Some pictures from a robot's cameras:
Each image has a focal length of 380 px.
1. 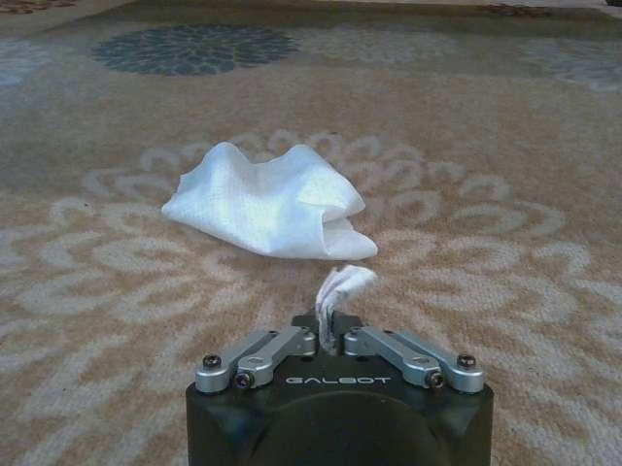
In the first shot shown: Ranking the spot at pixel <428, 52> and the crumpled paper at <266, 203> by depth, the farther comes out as the spot at pixel <428, 52>.
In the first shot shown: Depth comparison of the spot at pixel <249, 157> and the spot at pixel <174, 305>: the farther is the spot at pixel <249, 157>.
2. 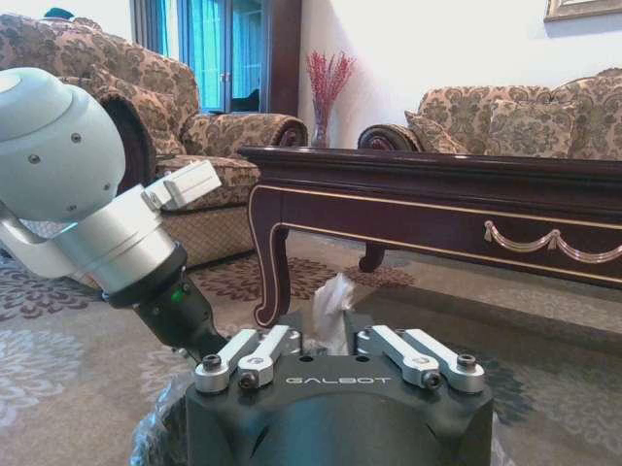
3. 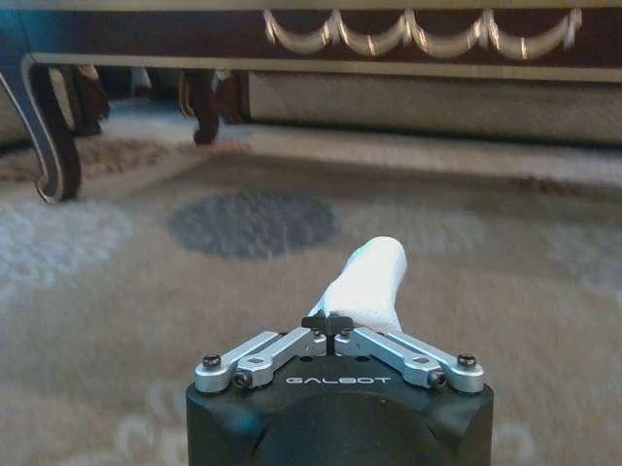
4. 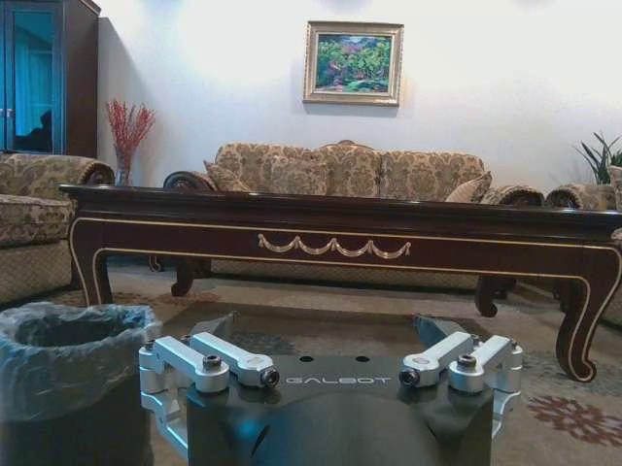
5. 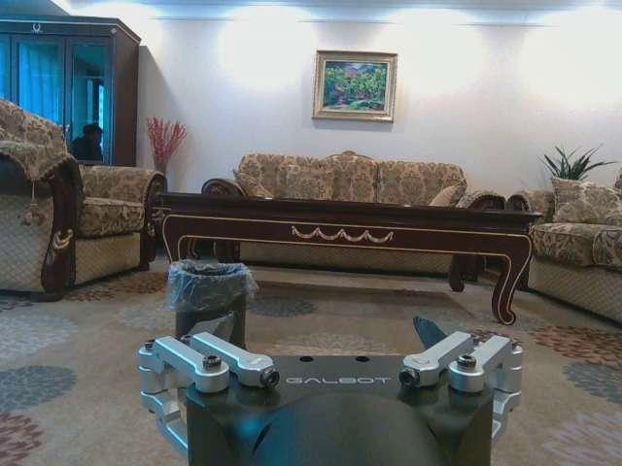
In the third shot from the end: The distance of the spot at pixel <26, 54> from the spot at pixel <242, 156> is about 702 mm.
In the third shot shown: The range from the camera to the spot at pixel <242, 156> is 1370 mm.
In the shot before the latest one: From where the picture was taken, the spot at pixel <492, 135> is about 3099 mm away.
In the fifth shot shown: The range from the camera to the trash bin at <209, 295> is 1117 mm.
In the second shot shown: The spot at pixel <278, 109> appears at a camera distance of 3137 mm.
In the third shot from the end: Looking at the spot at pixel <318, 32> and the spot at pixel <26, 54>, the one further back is the spot at pixel <26, 54>.
